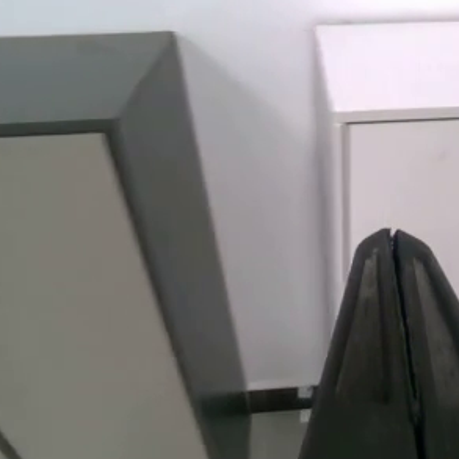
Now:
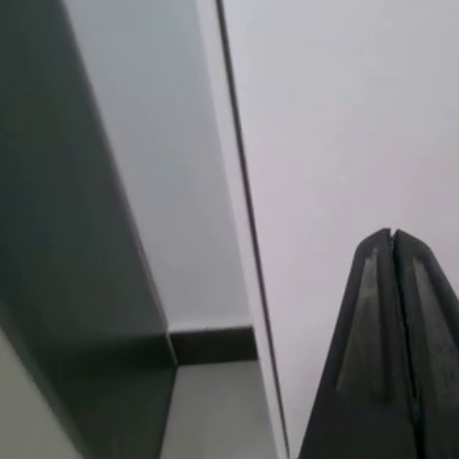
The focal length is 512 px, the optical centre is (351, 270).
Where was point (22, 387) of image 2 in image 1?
[196, 451]
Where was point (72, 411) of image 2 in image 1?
out of view
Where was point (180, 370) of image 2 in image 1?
[253, 417]
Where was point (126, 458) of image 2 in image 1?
out of view
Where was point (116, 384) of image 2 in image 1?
[230, 439]
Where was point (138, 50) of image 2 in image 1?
[252, 222]
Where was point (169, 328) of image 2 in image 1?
[248, 385]
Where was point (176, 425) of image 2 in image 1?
out of view
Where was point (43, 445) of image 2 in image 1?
out of view
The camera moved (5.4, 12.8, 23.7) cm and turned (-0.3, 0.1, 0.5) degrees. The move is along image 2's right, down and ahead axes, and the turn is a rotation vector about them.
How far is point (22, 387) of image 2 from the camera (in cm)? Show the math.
In image 1: (196, 451)
Lens distortion: small
Corrected for the turn = (196, 451) rotated by (0.3, -0.1, -0.5) degrees = (197, 449)
Shift in x = 197 − 22 = 175 px
Pixels from centre = 197 − 351 = -154 px
Depth = (focal length × move right − pixels from centre × move ahead) ÷ shift = (512 × 5.4 − (-154) × 23.7) ÷ 175 = (2764.8 − (-3649.8)) ÷ 175 = 6414.6 ÷ 175 = 36.7 cm
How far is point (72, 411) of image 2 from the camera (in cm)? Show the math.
In image 1: out of view, so can't triangulate
Depth by eye ≈ 40.0 cm
